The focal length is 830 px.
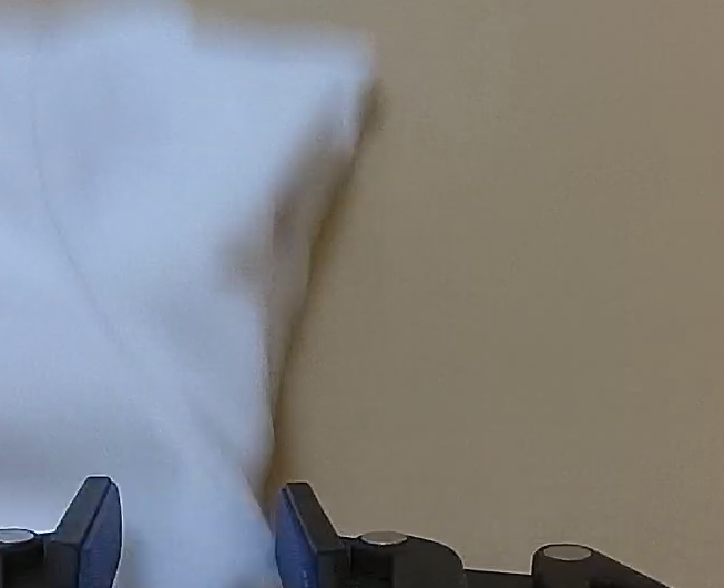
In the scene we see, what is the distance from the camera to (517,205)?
286 mm

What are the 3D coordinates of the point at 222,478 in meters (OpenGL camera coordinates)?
(-0.029, -0.039, -0.173)

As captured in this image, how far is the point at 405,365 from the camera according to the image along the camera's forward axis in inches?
10.03

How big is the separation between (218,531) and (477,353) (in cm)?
11.3

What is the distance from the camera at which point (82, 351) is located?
0.184 metres

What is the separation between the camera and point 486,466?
232 mm

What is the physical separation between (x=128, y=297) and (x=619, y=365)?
0.147 m

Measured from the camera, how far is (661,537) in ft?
0.700

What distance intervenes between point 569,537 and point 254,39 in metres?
0.258

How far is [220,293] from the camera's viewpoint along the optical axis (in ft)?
0.641

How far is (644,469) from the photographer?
8.92 inches

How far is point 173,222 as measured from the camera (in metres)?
0.205

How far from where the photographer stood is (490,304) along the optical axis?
264 millimetres

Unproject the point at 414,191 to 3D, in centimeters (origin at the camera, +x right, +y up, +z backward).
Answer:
(1.9, 3.6, -29.6)

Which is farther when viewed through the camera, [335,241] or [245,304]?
[335,241]

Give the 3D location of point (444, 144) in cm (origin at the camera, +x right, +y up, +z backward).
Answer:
(3.1, 5.5, -30.8)

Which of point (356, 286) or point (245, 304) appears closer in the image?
point (245, 304)

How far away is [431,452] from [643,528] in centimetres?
6.5

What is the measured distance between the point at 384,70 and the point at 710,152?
13.6 centimetres

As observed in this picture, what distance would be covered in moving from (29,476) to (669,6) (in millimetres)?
326

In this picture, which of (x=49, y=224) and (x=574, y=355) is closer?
(x=49, y=224)
